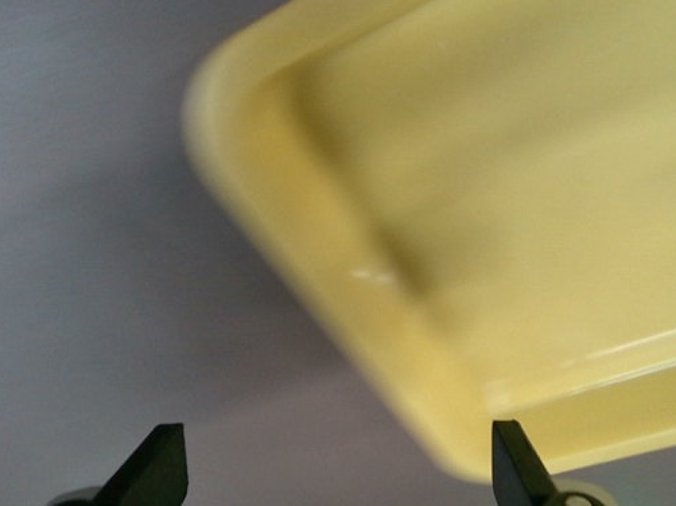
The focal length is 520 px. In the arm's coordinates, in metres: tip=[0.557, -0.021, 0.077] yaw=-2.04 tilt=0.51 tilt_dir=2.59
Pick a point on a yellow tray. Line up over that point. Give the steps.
Yellow tray: at (509, 146)
Spot straight below the gripper: (351, 301)
Gap right in the image ~ 0.059 m
Gap up in the image ~ 0.058 m
Image right, in the arm's axes = (cos(yaw), sin(yaw)) = (cos(-2.04), sin(-2.04)) = (-0.452, -0.892)
Image up, in the arm's axes = (-sin(yaw), cos(yaw)) = (0.892, -0.452)
Move = gap right * image right + gap up * image up = 0.059 * (-0.452, -0.892) + 0.058 * (0.892, -0.452) = (0.025, -0.079) m
Goal = tip + move = (0.557, -0.021) + (0.025, -0.079) = (0.582, -0.100) m
Distance to move = sqrt(0.025**2 + (-0.079)**2) = 0.083 m
Lined up before the move (within 0.02 m)? 0.083 >= 0.02, so no
